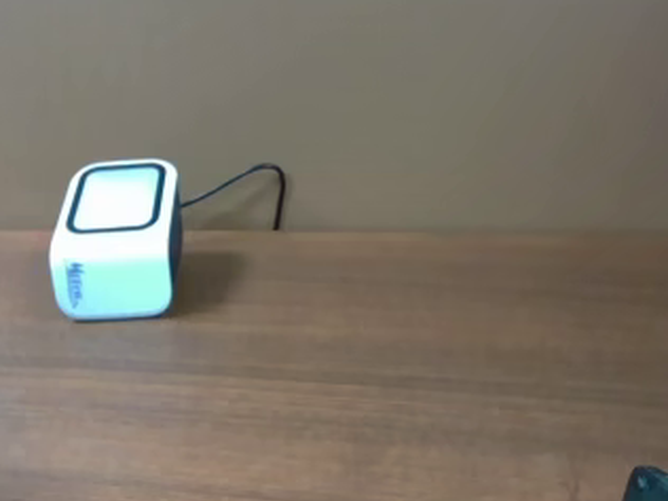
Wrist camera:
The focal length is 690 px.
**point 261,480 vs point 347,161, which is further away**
Point 347,161

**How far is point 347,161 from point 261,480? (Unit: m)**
0.328m

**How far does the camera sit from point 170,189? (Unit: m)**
0.534m

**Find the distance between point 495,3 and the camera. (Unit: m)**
0.537m

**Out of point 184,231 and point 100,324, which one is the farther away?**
Point 184,231

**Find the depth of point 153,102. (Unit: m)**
0.606m

